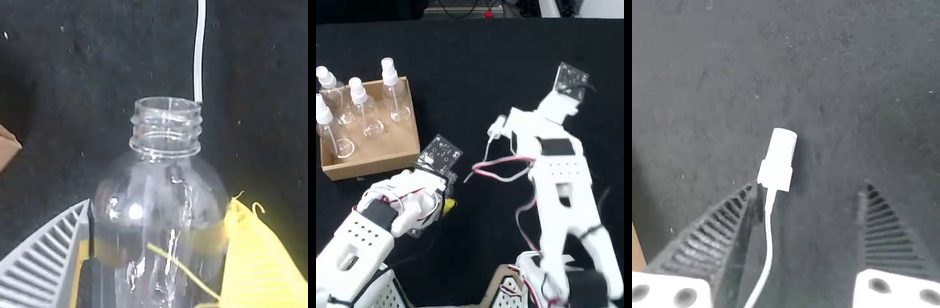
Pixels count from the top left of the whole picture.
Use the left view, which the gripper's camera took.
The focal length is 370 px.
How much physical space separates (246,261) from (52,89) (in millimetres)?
136

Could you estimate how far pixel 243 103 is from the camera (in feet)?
0.597

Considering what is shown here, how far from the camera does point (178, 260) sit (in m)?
0.104

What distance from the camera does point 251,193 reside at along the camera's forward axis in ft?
0.570

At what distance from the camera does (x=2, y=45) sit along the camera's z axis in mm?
198

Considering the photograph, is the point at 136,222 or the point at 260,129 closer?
the point at 136,222

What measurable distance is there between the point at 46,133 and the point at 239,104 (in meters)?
0.098

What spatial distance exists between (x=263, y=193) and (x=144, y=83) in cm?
8.0

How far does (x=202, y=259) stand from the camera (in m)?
0.105

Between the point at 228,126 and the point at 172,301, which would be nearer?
the point at 172,301

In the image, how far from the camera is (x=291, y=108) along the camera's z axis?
0.590 ft

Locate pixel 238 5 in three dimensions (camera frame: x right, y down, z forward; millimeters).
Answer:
(43, -76, 192)

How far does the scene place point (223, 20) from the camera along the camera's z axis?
19.2 cm

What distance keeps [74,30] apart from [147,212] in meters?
0.129

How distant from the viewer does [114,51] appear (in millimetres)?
193

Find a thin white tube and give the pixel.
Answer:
(199, 28)

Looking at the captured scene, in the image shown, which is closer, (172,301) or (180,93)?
(172,301)

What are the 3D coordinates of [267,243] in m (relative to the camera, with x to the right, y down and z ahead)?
(0.032, 0.025, 0.105)
